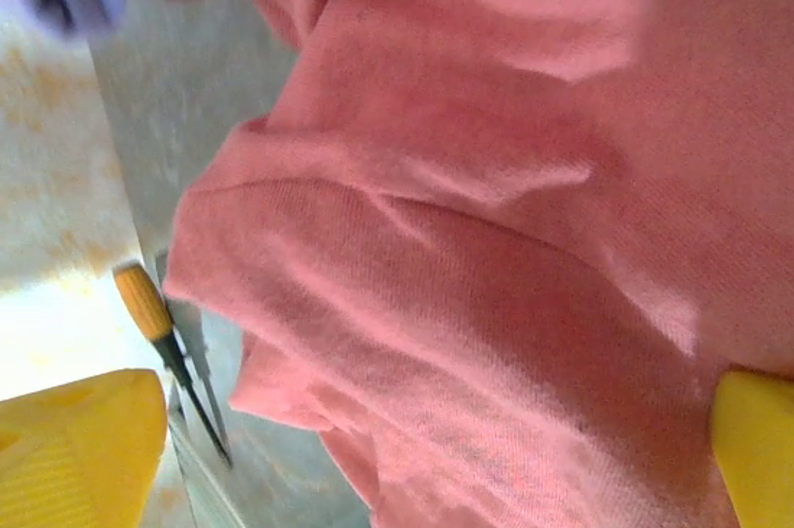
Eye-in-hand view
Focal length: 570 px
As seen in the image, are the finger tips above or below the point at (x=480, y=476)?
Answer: above
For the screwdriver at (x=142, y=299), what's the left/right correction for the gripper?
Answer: 20.4 centimetres left
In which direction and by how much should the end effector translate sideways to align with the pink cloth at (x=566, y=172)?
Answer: 2.0 centimetres right
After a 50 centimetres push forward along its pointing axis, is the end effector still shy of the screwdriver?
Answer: no
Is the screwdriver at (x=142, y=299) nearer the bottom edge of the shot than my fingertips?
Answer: no
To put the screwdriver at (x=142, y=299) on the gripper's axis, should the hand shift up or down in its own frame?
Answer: down
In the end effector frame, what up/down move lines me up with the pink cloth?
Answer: 3.4 centimetres up
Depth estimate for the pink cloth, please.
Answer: 9.2 centimetres
